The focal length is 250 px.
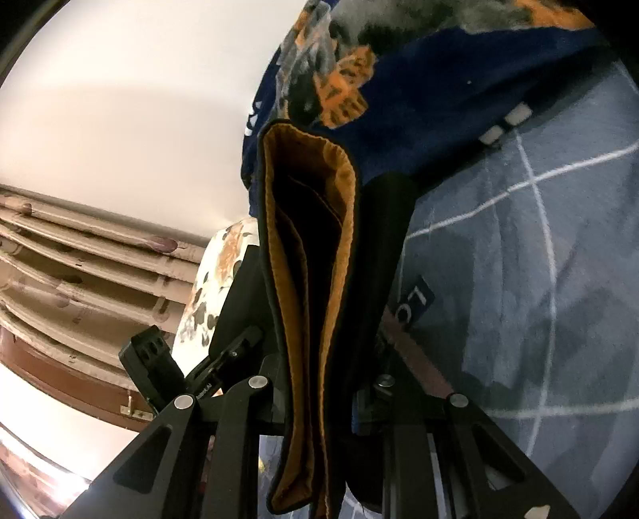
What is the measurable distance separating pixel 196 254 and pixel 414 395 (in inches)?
41.88

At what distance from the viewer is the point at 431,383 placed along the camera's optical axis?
0.140 metres

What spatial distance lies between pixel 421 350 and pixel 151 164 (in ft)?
2.354

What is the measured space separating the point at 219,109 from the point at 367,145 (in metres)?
0.347

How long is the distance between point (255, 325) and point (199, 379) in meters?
0.087

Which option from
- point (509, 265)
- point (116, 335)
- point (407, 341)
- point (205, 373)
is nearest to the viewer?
point (509, 265)

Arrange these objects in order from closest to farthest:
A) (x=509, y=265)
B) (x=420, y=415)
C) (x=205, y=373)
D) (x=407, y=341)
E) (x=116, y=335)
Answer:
1. (x=420, y=415)
2. (x=509, y=265)
3. (x=407, y=341)
4. (x=205, y=373)
5. (x=116, y=335)

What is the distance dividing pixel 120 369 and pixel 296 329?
1.154 metres

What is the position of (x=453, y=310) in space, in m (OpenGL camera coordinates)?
(0.089, -0.026, -0.141)

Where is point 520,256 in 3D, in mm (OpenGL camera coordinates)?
(114, 8, -102)

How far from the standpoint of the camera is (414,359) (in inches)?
6.32

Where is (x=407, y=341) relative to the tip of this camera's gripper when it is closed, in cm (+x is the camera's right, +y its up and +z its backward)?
(6.7, -1.7, -4.3)

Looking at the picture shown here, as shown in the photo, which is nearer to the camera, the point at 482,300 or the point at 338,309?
the point at 338,309

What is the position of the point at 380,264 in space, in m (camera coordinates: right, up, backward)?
(0.021, 0.002, -0.079)

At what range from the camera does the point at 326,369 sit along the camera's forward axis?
7.6 centimetres

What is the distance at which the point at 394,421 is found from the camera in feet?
0.202

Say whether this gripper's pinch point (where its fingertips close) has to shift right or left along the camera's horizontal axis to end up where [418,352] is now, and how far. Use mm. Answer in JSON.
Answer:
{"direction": "right", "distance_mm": 72}

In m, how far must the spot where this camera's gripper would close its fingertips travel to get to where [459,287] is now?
0.096

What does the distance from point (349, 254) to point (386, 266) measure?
0.045 ft

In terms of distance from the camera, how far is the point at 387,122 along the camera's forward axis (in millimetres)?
145

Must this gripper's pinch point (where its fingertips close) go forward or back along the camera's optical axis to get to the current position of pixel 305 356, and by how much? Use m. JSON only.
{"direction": "back", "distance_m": 0.046}

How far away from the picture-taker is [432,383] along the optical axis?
0.458ft

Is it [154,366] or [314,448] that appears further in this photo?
[154,366]

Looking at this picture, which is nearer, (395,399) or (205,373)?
(395,399)

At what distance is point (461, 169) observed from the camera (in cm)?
15.1

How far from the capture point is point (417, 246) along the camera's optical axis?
18.7cm

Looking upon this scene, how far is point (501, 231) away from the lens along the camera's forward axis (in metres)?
0.117
